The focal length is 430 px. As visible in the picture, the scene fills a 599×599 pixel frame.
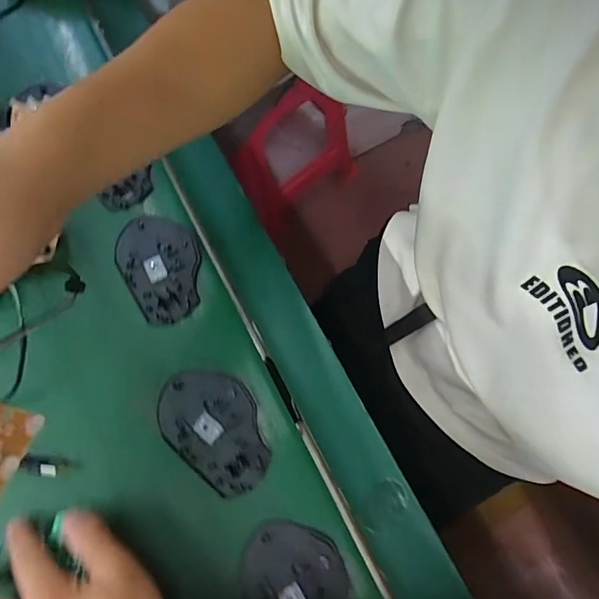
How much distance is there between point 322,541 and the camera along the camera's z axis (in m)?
0.355

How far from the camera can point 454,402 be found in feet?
1.601

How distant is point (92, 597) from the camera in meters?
0.316

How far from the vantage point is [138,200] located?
0.448 meters

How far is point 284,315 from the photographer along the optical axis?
1.355ft

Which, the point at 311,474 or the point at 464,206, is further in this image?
the point at 311,474

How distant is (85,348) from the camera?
0.416 m

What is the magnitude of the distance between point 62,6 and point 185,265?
411 millimetres

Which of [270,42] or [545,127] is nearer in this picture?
[545,127]

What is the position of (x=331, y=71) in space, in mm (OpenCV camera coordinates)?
(25, -173, 317)

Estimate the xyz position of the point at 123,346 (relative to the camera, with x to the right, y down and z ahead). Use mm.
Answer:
(-159, 41, 416)

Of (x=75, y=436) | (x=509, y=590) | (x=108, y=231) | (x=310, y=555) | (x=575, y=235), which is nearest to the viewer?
(x=575, y=235)

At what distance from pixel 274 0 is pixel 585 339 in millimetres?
325

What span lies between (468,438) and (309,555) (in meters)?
0.236

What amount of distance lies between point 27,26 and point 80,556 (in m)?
0.586

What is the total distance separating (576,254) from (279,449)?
0.905 ft

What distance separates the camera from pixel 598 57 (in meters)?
0.191

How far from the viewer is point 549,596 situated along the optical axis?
0.968 meters

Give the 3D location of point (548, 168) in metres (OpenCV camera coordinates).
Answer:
(0.155, -0.082, 0.253)

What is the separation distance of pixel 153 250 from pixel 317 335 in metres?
0.181

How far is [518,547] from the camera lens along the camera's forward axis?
1020 mm

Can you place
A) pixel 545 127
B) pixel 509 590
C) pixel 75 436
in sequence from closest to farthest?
pixel 545 127 < pixel 75 436 < pixel 509 590

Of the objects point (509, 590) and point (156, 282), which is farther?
point (509, 590)
